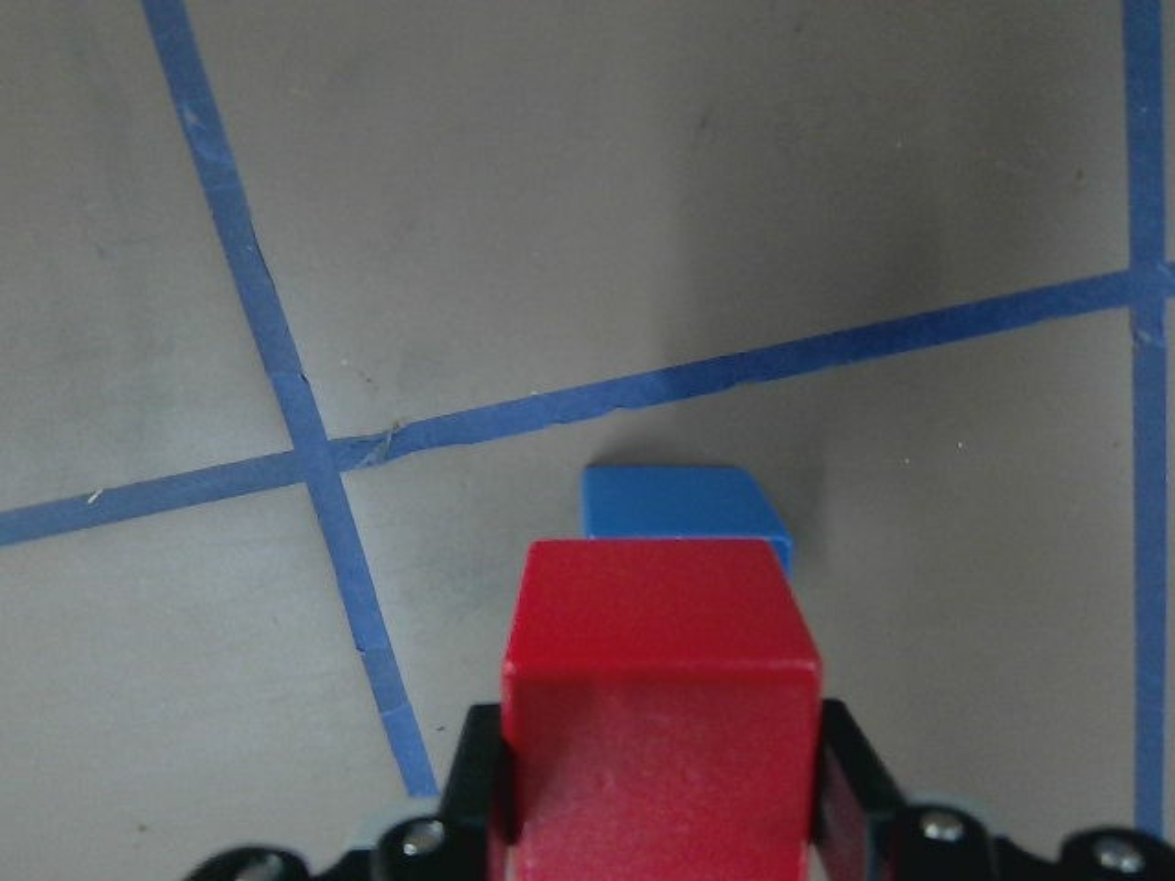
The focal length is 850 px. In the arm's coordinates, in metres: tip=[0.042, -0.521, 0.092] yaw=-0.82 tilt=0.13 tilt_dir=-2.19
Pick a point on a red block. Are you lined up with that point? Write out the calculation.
Red block: at (663, 665)
Spot straight below the gripper: (654, 747)
Gap right in the image ≈ -0.001 m
Gap up in the image ≈ 0.030 m
Image right, in the arm's axes = (cos(yaw), sin(yaw)) = (cos(-0.82), sin(-0.82)) = (0.682, -0.731)
Image up, in the arm's axes = (-sin(yaw), cos(yaw)) = (0.731, 0.682)
Move = gap right * image right + gap up * image up = -0.001 * (0.682, -0.731) + 0.030 * (0.731, 0.682) = (0.021, 0.021) m
New position = tip + move = (0.042, -0.521) + (0.021, 0.021) = (0.063, -0.500) m
Length of the move = sqrt(0.021^2 + 0.021^2) = 0.030 m
Lined up (within 0.02 m)? 0.030 >= 0.02, so no
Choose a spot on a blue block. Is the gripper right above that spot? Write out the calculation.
Blue block: at (630, 500)
Spot straight below the gripper: (654, 747)
Gap right in the image ≈ 0.000 m
Gap up in the image ≈ 0.027 m
Image right, in the arm's axes = (cos(yaw), sin(yaw)) = (cos(-0.82), sin(-0.82)) = (0.682, -0.731)
Image up, in the arm's axes = (-sin(yaw), cos(yaw)) = (0.731, 0.682)
Move = gap right * image right + gap up * image up = 0.000 * (0.682, -0.731) + 0.027 * (0.731, 0.682) = (0.020, 0.018) m
New position = tip + move = (0.042, -0.521) + (0.020, 0.018) = (0.062, -0.503) m
Length of the move = sqrt(0.020^2 + 0.018^2) = 0.027 m
Lined up (within 0.02 m)? 0.027 >= 0.02, so no
